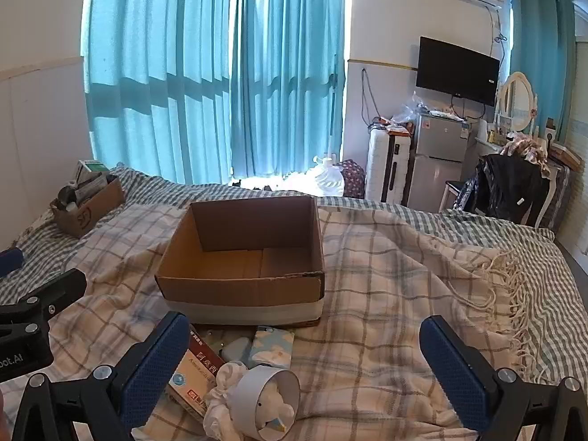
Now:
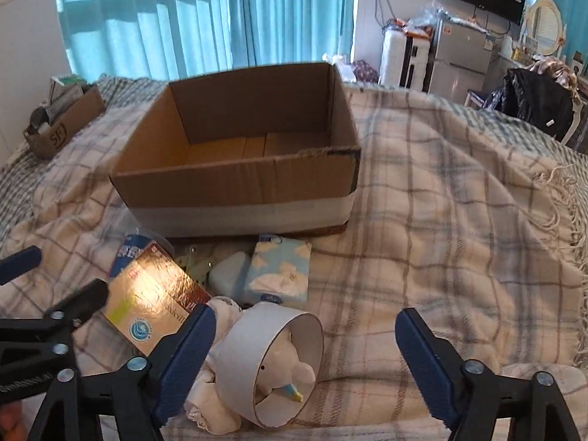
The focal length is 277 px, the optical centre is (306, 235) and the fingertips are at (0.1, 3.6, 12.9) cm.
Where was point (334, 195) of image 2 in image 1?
[309, 301]
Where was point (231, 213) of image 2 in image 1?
[238, 310]
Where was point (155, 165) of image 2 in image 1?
[186, 274]
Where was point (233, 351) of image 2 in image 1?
[241, 392]
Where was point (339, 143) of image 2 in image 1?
[313, 265]
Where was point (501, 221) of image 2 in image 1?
[440, 308]
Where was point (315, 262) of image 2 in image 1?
[296, 345]
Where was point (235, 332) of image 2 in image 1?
[242, 381]
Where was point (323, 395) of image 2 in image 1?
[300, 427]
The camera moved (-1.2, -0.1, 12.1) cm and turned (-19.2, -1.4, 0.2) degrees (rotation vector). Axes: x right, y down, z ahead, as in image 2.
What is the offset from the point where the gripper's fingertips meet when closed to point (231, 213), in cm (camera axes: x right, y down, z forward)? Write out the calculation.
Same point in image 1: (238, 310)
Lens distortion: small
Without the rotation = (238, 310) rotated by (19.2, 1.4, -0.2) degrees = (247, 215)
Disparity in x = 247 - 231 = 16 px
Pixels from centre = 247 - 306 = -59 px
Depth = (focal length × move right - pixels from centre × move ahead) / disparity = (277 × (-1.2) - (-59) × 12.1) / 16 = (-332.4 - (-713.9)) / 16 = 381.5 / 16 = 23.8 cm
Right of the camera ≈ -6.7 cm
Down from the camera ≈ -2.0 cm
Offset = (right, down, depth) - fingertips = (-6.7, -2.0, 23.8) - (0.1, 3.6, 12.9) = (-6.8, -5.6, 10.9) cm
Between the fingers? no
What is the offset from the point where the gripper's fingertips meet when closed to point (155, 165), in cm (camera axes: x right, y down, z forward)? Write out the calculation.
Same point in image 1: (186, 274)
Lens distortion: too large to triangulate
Estimated depth ≈ 26.7 cm
Right of the camera ≈ -16.9 cm
Down from the camera ≈ -7.8 cm
Offset = (right, down, depth) - fingertips = (-16.9, -7.8, 26.7) - (0.1, 3.6, 12.9) = (-17.0, -11.4, 13.8) cm
Between the fingers? no
